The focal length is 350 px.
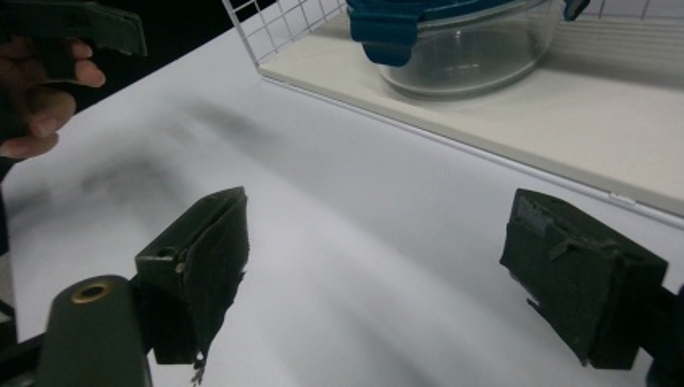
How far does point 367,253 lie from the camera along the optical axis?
189 mm

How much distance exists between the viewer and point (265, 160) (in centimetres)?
27.5

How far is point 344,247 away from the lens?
19.6cm

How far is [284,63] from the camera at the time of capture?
0.359 metres

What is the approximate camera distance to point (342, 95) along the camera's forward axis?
28.8 cm

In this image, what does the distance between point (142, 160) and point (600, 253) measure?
355mm

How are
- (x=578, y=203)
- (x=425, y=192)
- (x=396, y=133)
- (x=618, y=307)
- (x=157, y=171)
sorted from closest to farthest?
(x=618, y=307), (x=578, y=203), (x=425, y=192), (x=396, y=133), (x=157, y=171)

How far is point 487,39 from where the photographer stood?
0.206 m

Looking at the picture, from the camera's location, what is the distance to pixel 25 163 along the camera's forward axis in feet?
1.292

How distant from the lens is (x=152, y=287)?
0.205ft

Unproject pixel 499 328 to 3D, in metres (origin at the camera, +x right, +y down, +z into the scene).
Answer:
(0.066, 0.056, 0.146)

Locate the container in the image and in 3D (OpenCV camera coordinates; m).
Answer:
[460, 41], at (0.071, -0.090, 0.207)

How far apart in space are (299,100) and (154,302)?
0.285m

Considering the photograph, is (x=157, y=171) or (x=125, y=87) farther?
(x=125, y=87)

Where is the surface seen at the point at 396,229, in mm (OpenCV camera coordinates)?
(30, 20, 195)

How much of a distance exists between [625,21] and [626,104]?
0.100 m

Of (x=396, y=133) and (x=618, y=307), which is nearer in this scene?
(x=618, y=307)

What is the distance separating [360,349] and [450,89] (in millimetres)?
171
